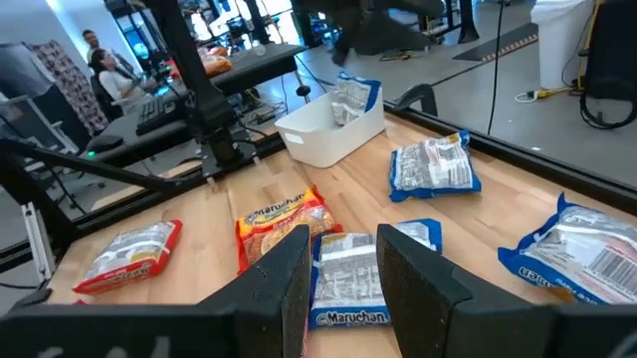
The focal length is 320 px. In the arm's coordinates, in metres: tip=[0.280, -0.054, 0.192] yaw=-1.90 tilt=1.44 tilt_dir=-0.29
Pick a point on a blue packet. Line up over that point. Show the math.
Blue packet: pixel (348, 273)
Where the gripper would land: below the image
Error right in the image: about -0.028 m
Error up in the image: about 0.152 m
Image right, in the arm's axes = (cos(yaw), sin(yaw)) = (cos(-1.90), sin(-1.90)) = (-0.323, -0.946)
Image up, in the arm's axes = (-sin(yaw), cos(yaw)) = (0.946, -0.323)
Move = error right * image right + error up * image up = -0.028 * (-0.323, -0.946) + 0.152 * (0.946, -0.323) = (0.153, -0.023) m
Target = tip + move = (0.280, -0.054) + (0.153, -0.023) = (0.433, -0.077) m
Distance to move = sqrt(0.153^2 + (-0.023)^2) = 0.155 m
Already lined up (within 0.02 m)? 0.155 >= 0.02, so no
